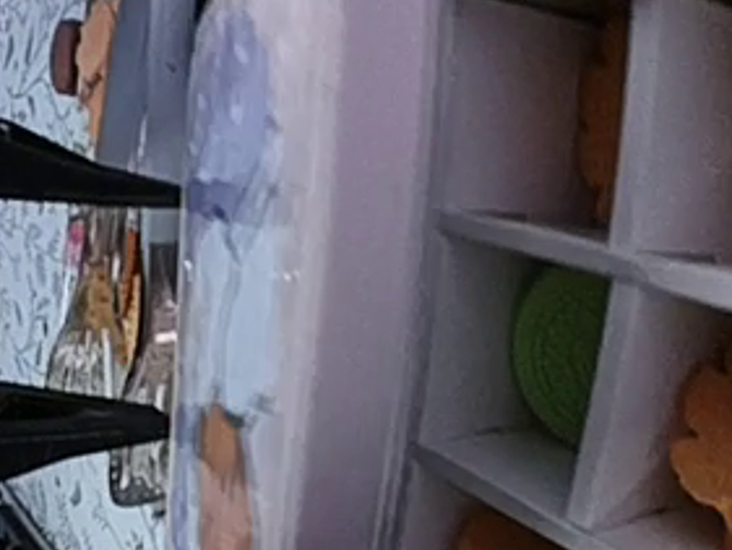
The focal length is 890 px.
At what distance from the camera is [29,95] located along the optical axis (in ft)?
1.914

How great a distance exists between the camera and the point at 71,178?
0.792 ft

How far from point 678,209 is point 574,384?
0.045m

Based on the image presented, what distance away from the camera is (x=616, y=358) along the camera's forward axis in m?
0.138

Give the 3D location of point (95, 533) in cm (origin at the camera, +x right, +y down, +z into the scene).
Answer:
(-15.5, 15.0, 48.3)

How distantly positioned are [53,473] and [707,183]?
50.7 centimetres

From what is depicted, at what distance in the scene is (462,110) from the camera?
0.169 m

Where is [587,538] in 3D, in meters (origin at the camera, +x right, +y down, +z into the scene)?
(0.037, 0.042, 0.139)

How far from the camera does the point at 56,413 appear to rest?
10.76 inches

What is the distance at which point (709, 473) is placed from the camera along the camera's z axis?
0.133 metres

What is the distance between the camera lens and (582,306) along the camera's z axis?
0.544 ft

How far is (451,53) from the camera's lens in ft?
0.537

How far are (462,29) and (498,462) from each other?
0.270ft

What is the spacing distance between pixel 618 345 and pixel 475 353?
44 millimetres

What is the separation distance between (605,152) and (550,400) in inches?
2.04

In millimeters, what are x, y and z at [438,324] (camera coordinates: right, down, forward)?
(14, 10, 172)

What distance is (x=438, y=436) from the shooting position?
176 millimetres
